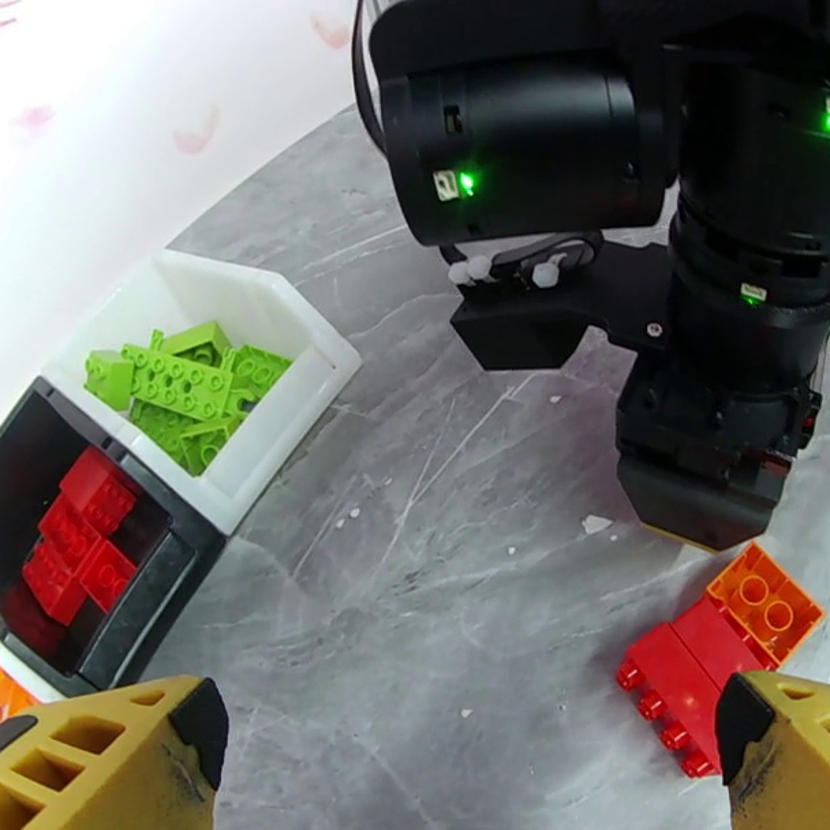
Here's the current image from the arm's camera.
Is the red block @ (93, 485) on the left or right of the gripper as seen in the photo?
left
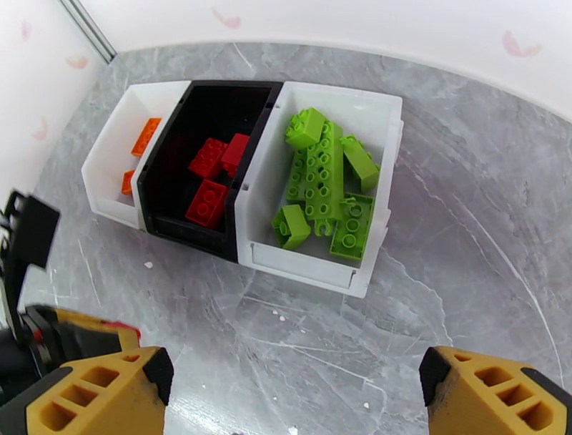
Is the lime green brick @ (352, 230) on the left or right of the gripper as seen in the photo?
right
